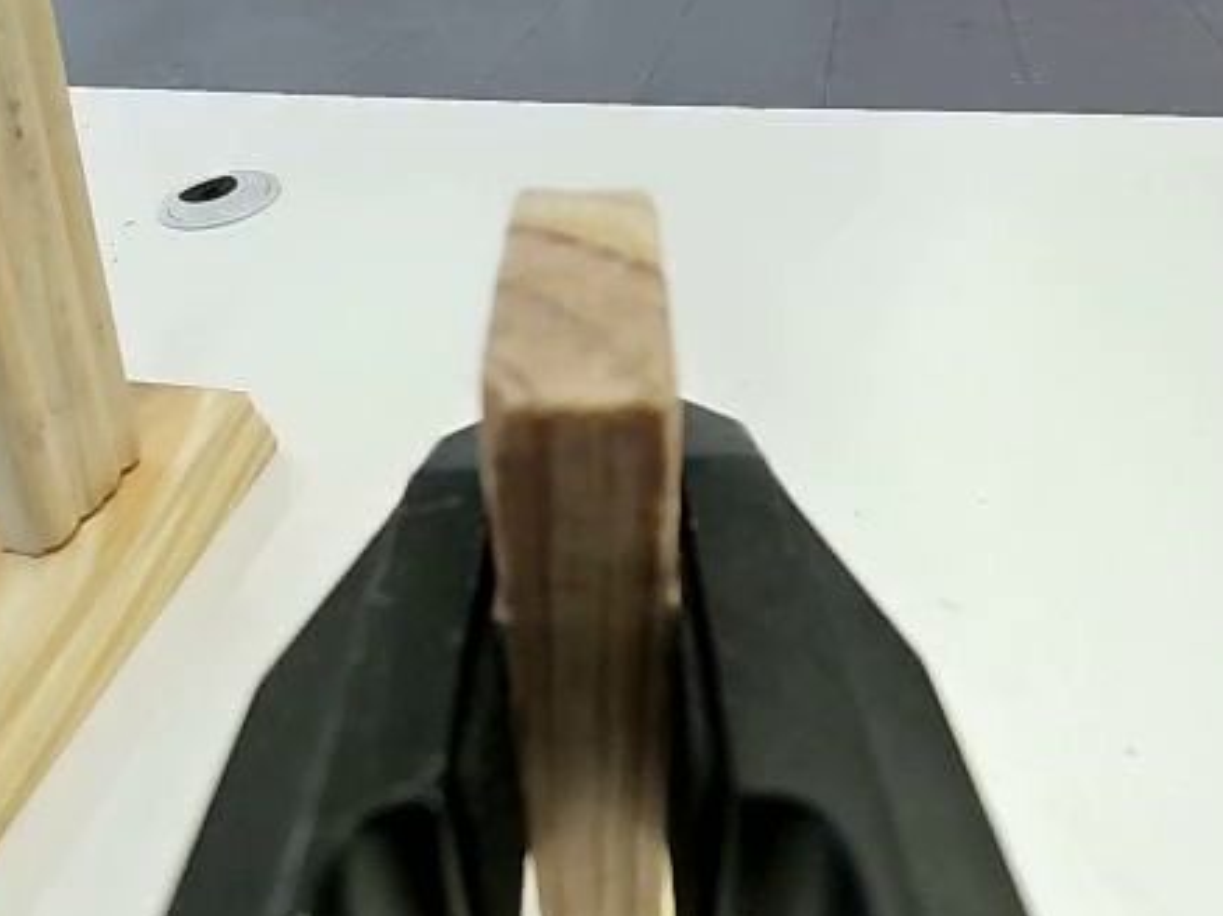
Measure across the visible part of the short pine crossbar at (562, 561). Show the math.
Physical size ≈ 1.4 cm
Endpoints: (492, 561), (679, 561)
Size in pixels = 679 − 492 = 187 px
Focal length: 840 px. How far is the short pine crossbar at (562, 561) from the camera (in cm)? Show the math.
Depth = focal length × physical size / size in pixels = 840 × 1.4 / 187 = 6.3 cm
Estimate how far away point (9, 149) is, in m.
0.181
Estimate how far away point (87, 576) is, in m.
0.213
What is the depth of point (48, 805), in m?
0.195
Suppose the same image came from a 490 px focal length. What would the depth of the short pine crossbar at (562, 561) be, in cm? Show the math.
Depth = focal length × physical size / size in pixels = 490 × 1.4 / 187 = 3.7 cm
